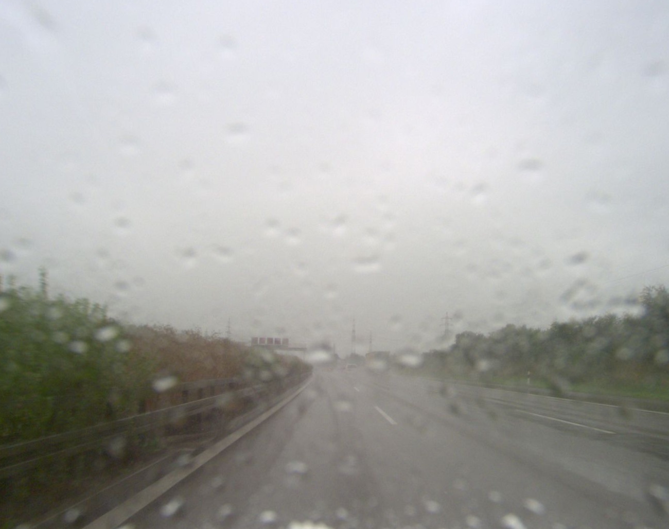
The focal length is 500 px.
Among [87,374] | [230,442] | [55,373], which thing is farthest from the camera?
[230,442]

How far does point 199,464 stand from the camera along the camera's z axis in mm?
7365

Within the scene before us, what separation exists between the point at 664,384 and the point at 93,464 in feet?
92.3

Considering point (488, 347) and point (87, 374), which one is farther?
point (488, 347)

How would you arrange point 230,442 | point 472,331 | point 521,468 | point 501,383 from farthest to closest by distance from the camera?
point 472,331, point 501,383, point 230,442, point 521,468

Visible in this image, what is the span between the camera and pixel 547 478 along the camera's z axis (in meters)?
6.13

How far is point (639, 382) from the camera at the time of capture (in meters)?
27.2

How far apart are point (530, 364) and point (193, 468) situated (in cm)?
4248

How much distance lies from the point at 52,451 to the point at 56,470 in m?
0.44

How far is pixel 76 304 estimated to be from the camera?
261 inches

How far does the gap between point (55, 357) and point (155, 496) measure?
193 centimetres

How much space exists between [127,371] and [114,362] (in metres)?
0.38

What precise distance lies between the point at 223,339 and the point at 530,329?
139 feet

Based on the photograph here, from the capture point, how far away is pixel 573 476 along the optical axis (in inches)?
247

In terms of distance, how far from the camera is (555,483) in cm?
590

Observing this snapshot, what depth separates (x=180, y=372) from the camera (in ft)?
37.3

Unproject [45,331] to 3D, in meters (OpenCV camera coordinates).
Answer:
(-3.24, 0.77, 5.53)

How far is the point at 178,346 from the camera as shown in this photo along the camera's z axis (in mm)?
12139

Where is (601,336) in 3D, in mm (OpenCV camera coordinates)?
(20290, 5619, 37713)

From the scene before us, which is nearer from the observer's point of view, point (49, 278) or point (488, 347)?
point (49, 278)

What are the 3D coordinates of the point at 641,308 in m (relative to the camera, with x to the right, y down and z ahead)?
(20.81, 3.16, 34.04)

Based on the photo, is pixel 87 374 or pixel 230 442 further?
pixel 230 442

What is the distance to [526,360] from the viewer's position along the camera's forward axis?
4668 cm
